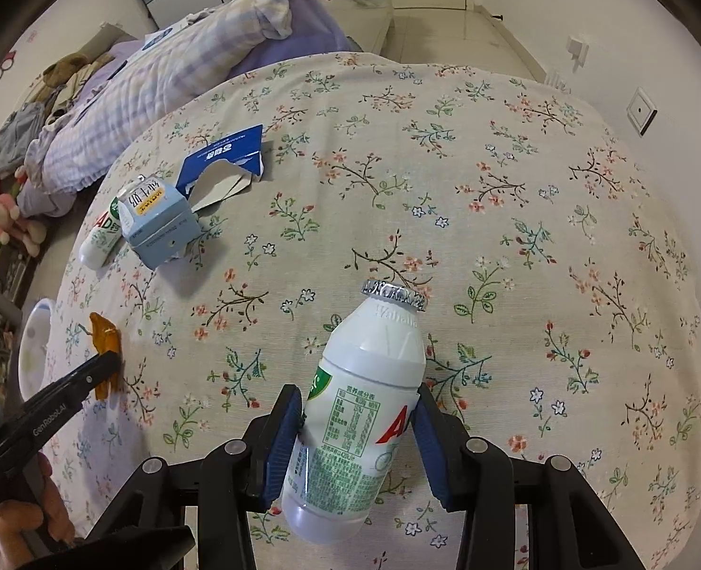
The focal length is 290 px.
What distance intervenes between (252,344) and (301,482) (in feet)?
0.318

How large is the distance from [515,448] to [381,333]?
11.1 centimetres

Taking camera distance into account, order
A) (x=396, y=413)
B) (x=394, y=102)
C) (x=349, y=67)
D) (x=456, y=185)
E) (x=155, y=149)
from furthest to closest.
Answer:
(x=155, y=149) > (x=349, y=67) > (x=394, y=102) > (x=456, y=185) > (x=396, y=413)

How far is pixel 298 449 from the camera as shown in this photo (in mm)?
99

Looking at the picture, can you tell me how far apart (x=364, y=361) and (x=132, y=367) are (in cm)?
20.5

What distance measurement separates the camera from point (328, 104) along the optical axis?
0.862ft

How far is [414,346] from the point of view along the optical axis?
0.100 metres

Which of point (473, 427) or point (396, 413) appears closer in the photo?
point (396, 413)

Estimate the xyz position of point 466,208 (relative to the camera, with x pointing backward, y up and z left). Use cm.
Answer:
(-19.2, 5.6, -8.1)

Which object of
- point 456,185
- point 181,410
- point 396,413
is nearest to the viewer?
point 396,413

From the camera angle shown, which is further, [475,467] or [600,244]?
[600,244]

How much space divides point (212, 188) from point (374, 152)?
0.148 metres

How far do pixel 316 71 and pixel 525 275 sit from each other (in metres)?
0.317

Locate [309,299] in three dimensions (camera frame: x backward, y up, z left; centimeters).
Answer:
(-17.9, -0.9, 2.6)

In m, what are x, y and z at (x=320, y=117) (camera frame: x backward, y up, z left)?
(-0.255, 0.167, 0.030)

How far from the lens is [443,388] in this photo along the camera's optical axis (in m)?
0.146

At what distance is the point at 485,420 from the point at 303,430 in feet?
0.328

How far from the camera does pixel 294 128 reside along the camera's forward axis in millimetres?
252

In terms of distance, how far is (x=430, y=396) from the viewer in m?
0.101

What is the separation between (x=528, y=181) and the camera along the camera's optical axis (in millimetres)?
194

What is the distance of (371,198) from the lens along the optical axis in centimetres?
20.6

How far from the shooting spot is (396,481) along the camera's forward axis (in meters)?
0.128

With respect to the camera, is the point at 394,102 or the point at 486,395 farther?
the point at 394,102
